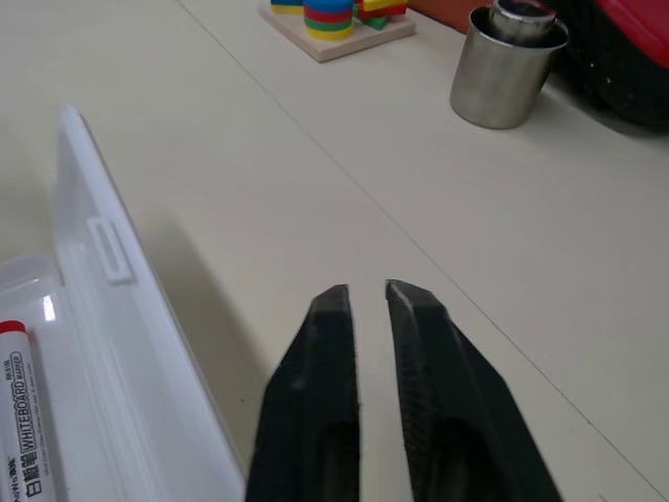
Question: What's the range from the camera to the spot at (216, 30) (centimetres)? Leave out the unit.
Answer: 45.3

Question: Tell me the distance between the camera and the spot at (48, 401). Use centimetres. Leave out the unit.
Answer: 19.5

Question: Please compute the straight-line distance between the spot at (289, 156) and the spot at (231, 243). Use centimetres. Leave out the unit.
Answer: 10.1

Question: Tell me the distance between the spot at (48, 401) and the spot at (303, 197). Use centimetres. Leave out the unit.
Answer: 19.1

